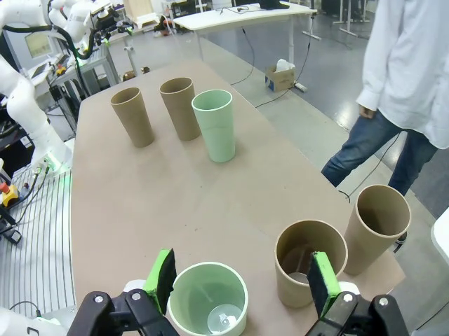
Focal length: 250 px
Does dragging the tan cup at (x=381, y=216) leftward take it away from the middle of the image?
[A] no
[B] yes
A
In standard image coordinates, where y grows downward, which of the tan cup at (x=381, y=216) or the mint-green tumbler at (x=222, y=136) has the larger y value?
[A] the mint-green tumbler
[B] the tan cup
B
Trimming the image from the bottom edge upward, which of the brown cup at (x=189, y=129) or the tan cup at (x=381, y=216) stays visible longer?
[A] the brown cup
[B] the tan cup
A
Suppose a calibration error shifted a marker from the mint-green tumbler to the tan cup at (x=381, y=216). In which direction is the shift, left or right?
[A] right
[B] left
A
